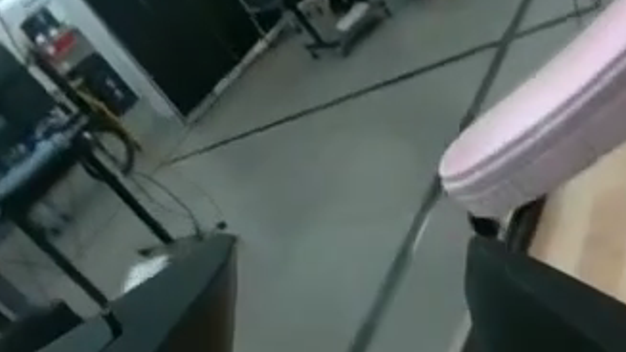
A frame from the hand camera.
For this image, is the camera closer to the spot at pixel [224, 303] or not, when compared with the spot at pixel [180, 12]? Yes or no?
Yes.

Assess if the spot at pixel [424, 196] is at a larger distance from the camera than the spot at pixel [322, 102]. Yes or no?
No.

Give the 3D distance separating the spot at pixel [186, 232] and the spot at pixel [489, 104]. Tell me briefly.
Roughly 1.73 m.

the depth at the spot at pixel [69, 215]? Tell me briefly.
The spot at pixel [69, 215] sits about 4.73 m away.

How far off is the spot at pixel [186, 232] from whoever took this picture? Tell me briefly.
The depth is 3.40 m.

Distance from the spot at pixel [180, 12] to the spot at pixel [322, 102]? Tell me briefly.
They're about 1.91 m apart.

